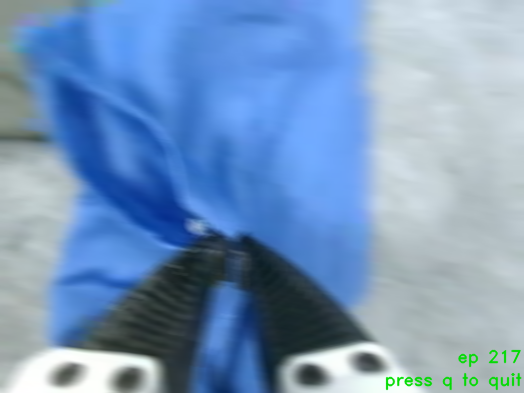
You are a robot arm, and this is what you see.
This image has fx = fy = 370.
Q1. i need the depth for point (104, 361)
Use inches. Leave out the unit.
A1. 2.9

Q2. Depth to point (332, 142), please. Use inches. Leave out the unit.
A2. 7.0

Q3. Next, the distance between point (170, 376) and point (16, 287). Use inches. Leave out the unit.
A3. 5.3

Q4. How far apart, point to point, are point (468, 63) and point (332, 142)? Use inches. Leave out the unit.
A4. 3.2

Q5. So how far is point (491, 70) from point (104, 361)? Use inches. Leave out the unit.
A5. 8.3

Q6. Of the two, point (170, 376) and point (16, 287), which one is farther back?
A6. point (16, 287)

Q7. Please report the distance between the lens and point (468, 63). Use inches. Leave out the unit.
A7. 7.4

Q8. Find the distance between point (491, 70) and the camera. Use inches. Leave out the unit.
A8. 7.4

